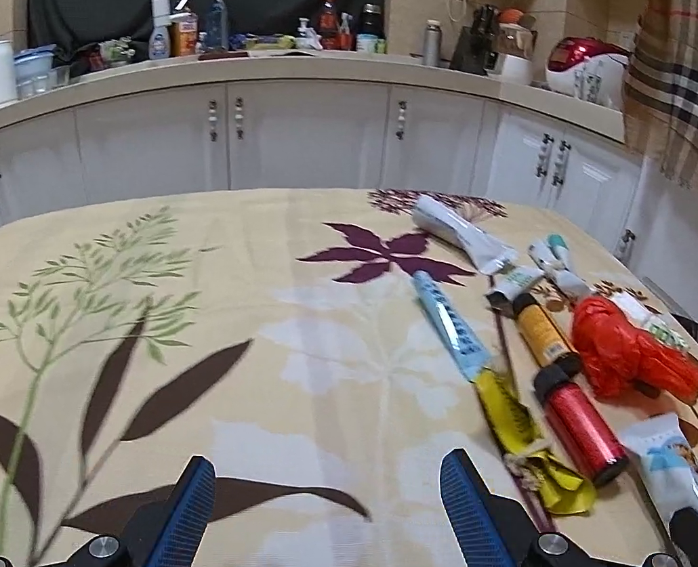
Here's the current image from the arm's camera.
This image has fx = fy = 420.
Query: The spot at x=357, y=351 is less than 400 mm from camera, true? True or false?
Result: True
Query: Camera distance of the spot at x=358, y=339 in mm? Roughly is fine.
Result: 242
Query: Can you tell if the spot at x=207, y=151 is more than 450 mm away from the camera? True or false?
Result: True
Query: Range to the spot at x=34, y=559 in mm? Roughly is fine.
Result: 100
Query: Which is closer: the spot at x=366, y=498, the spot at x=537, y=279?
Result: spot at x=366, y=498
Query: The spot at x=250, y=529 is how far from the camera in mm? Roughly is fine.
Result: 133
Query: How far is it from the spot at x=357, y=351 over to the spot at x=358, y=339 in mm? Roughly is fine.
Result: 11
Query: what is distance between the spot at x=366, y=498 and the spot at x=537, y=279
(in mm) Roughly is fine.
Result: 249
